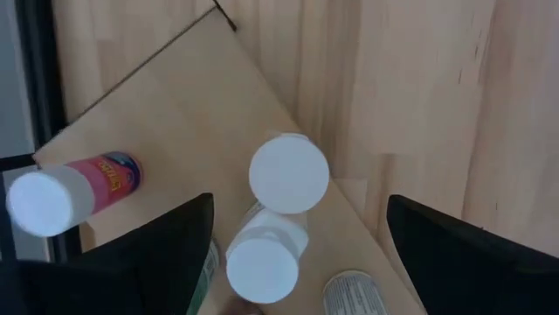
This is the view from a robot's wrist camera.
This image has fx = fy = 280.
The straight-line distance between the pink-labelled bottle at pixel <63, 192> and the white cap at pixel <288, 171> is 5 inches.
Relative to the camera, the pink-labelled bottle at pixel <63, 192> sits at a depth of 6 inches.
